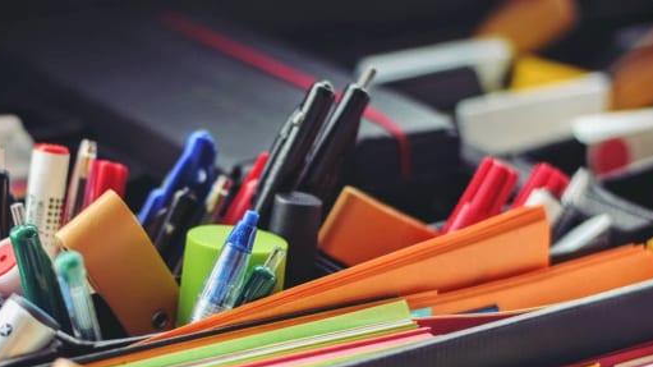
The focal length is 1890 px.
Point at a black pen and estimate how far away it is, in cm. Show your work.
Location: (293, 146)
Edge pixels: (258, 212), (327, 82)
Span in the image = √((327 - 258)² + (212 - 82)²) = 147 px
True span ≈ 7.1 cm
Depth = focal length · true span / span in the image = 1890 · 7.1 / 147 = 91.3 cm
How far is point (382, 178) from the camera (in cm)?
106.1
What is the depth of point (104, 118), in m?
1.110
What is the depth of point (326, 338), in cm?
84.0
